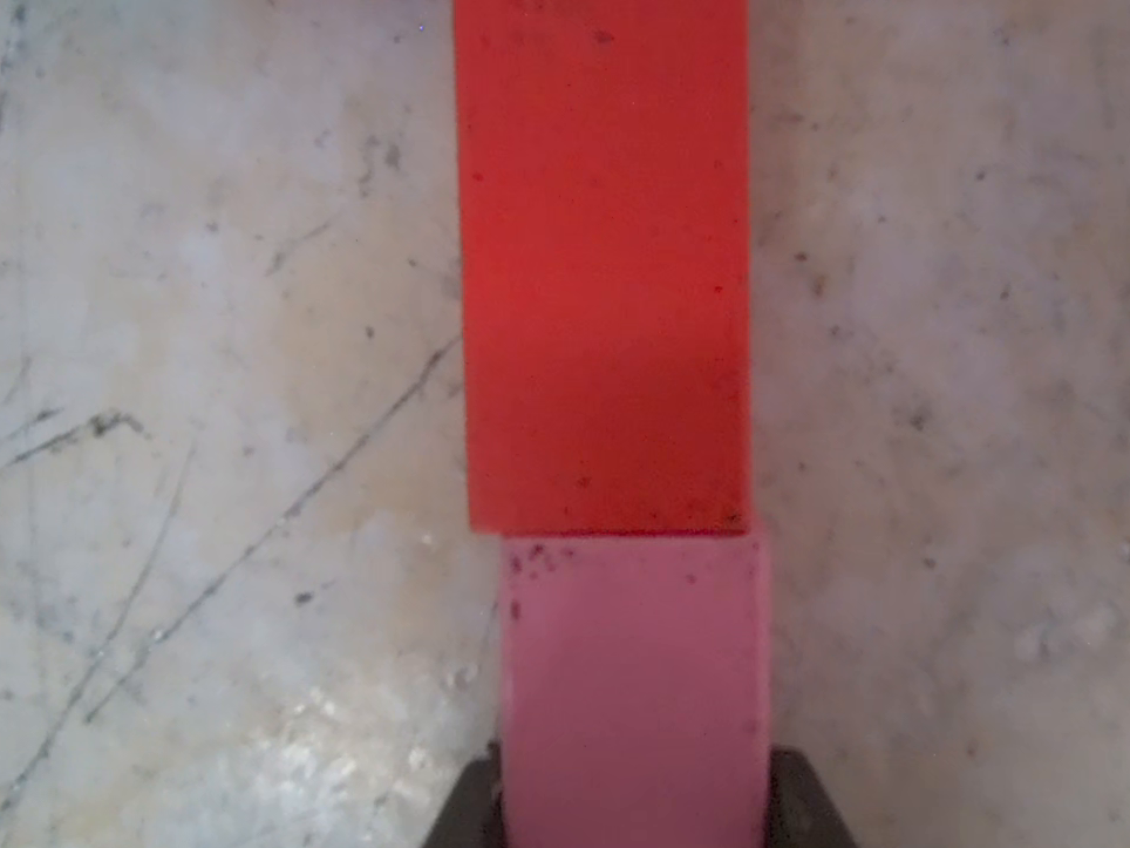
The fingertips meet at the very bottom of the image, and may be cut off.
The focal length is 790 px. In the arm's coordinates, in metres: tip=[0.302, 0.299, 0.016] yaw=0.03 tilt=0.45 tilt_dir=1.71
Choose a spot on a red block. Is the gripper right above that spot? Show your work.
Red block: at (601, 204)
Going straight down, the gripper lands at: (628, 827)
Offset right in the picture: about -0.002 m
Offset up in the picture: about 0.067 m
Picture right, in the arm's axes = (cos(yaw), sin(yaw)) = (cos(0.03), sin(0.03)) = (1.000, 0.030)
Picture up, in the arm's axes = (-sin(yaw), cos(yaw)) = (-0.030, 1.000)
Move = offset right * picture right + offset up * picture up = -0.002 * (1.000, 0.030) + 0.067 * (-0.030, 1.000) = (-0.004, 0.067) m
New position = tip + move = (0.302, 0.299) + (-0.004, 0.067) = (0.298, 0.366) m
Length of the move = sqrt((-0.004)^2 + 0.067^2) = 0.067 m
Lined up (within 0.02 m)? 0.067 >= 0.02, so no
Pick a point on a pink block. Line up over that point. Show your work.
Pink block: at (633, 778)
Going straight down, the gripper lands at: (628, 827)
Offset right in the picture: about 0.001 m
Offset up in the picture: about 0.012 m
Picture right, in the arm's axes = (cos(yaw), sin(yaw)) = (cos(0.03), sin(0.03)) = (1.000, 0.030)
Picture up, in the arm's axes = (-sin(yaw), cos(yaw)) = (-0.030, 1.000)
Move = offset right * picture right + offset up * picture up = 0.001 * (1.000, 0.030) + 0.012 * (-0.030, 1.000) = (0.001, 0.012) m
New position = tip + move = (0.302, 0.299) + (0.001, 0.012) = (0.303, 0.311) m
Length of the move = sqrt(0.001^2 + 0.012^2) = 0.012 m
Lined up already (within 0.02 m)? 0.012 < 0.02, so yes
